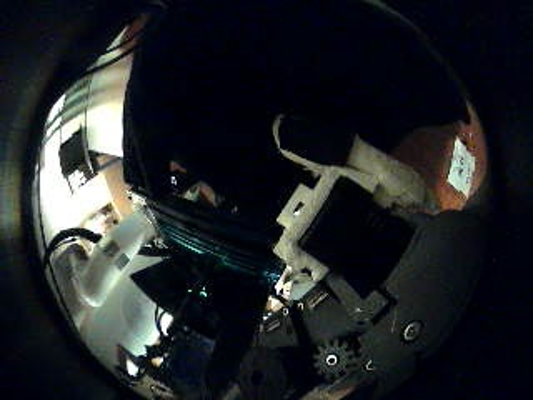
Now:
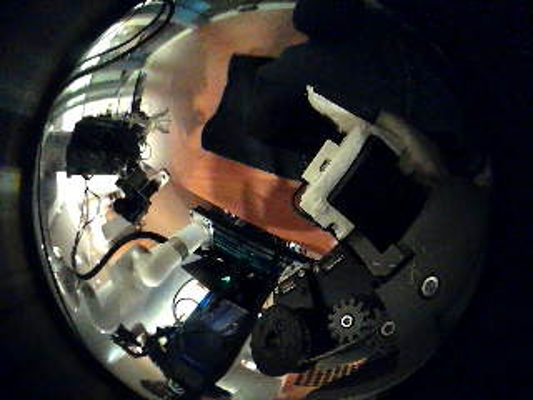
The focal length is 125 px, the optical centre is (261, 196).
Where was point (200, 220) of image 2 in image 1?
[140, 204]
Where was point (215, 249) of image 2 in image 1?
[172, 245]
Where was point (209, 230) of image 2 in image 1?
[151, 218]
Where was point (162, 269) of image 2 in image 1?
[96, 282]
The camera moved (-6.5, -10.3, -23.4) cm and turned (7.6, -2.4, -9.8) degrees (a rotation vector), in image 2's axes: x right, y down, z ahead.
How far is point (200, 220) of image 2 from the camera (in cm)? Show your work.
Match in image 1: (140, 204)
Lens distortion: too large to triangulate
Depth by eye: about 49.1 cm
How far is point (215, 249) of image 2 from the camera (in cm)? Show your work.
Match in image 1: (172, 245)
Lens distortion: too large to triangulate
Depth by eye: about 54.2 cm
